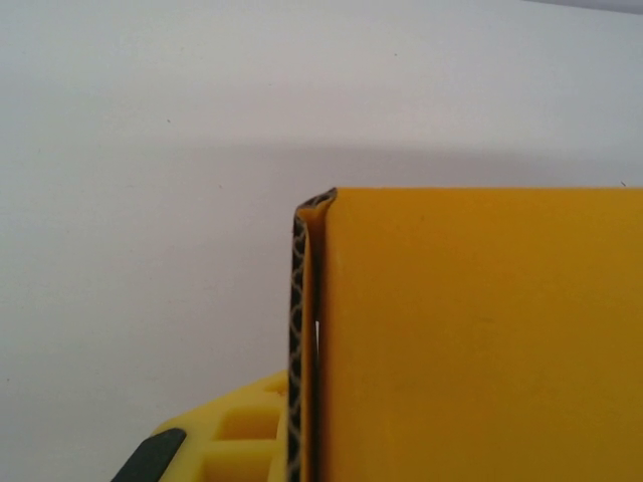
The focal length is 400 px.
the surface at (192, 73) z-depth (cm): 27.4
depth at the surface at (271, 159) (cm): 25.2
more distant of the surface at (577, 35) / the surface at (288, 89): surface at (577, 35)
